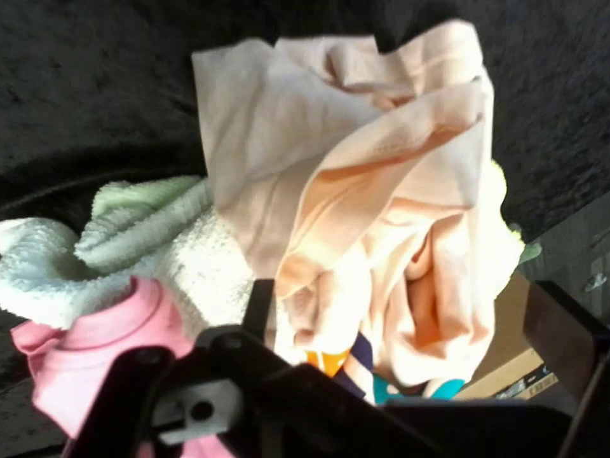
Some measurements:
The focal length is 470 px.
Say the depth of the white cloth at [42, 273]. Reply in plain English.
The range from the camera to the white cloth at [42, 273] is 23.5 centimeters.

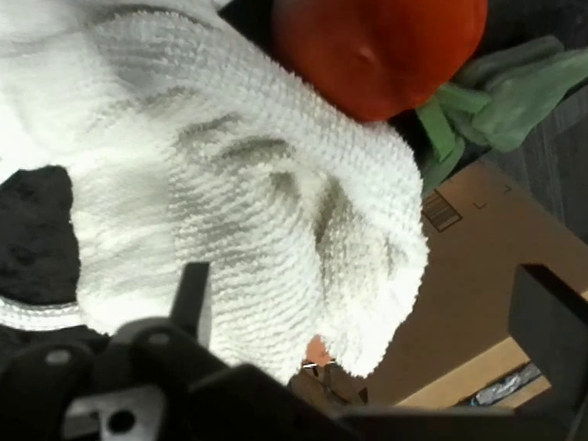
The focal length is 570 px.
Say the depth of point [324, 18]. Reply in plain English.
The range from the camera to point [324, 18] is 18.9 centimeters.

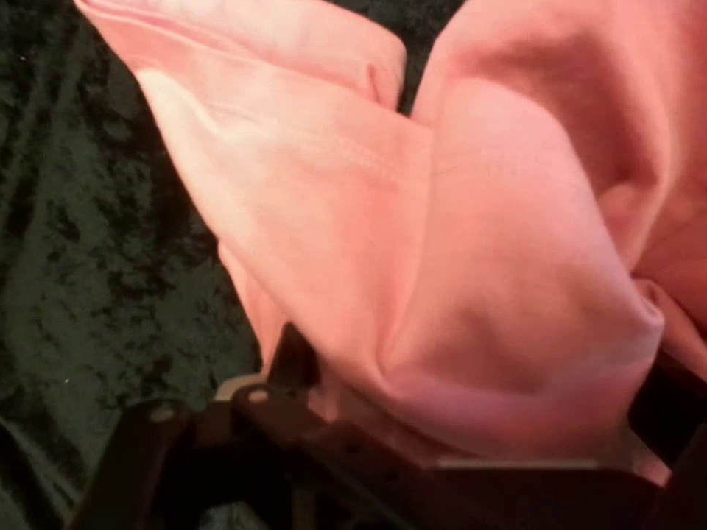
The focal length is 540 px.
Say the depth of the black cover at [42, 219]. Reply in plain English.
The range from the camera to the black cover at [42, 219] is 19.8 centimeters.

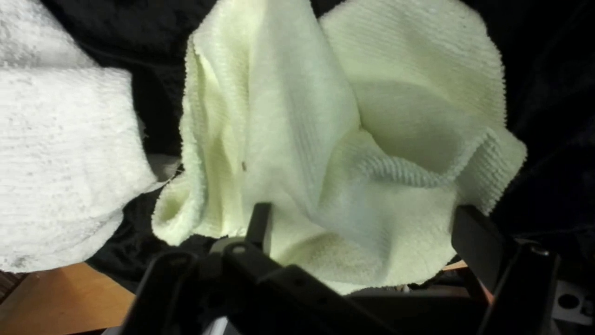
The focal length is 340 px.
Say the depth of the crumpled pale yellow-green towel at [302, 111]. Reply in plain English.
The range from the camera to the crumpled pale yellow-green towel at [302, 111] is 14.1 centimeters.

